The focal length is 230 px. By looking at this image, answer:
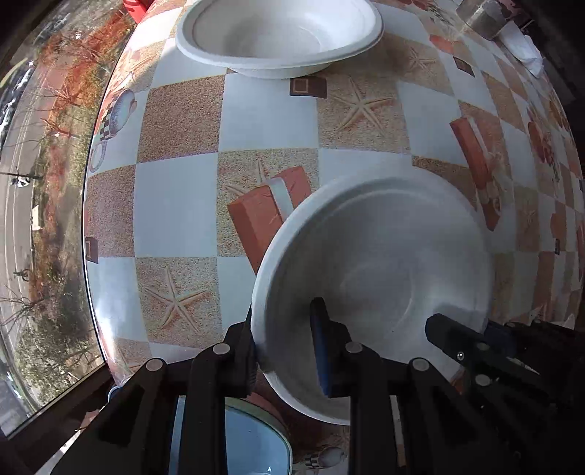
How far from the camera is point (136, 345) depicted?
147mm

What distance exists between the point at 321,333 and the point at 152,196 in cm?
14.0

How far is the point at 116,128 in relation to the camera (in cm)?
12.5

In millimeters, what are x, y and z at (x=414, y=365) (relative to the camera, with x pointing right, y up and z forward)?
(45, -41, 64)

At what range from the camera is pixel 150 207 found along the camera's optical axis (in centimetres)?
13.7

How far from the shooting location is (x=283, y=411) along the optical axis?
156 mm

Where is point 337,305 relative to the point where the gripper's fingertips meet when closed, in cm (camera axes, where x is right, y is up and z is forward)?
(2.8, 0.2, -0.5)

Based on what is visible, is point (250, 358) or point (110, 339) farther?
point (110, 339)

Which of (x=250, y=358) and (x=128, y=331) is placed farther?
(x=128, y=331)

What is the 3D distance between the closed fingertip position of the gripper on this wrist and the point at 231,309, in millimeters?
41

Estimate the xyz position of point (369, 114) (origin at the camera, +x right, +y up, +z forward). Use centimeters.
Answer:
(5.8, 9.7, 13.5)

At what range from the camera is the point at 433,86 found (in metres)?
0.13

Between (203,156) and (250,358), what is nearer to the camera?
(250,358)

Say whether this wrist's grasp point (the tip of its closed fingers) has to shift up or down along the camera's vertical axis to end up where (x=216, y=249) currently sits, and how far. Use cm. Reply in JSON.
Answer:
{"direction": "up", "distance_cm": 3.5}

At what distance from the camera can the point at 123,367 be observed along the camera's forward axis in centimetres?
14.9

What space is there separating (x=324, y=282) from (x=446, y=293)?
0.08m

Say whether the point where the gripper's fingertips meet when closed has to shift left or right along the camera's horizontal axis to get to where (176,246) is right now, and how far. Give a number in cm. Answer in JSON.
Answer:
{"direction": "left", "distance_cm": 7.7}

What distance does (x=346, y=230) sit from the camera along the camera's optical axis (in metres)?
0.11

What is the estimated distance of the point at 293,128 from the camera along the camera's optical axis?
5.36 inches

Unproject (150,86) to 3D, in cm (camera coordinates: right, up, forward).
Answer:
(-11.4, 13.5, 12.4)

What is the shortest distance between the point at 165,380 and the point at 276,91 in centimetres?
17.6

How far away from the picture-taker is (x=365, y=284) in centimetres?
12.5

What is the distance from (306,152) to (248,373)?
0.13 m

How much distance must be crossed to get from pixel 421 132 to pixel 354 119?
0.05 m

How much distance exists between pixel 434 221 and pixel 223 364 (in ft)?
0.39
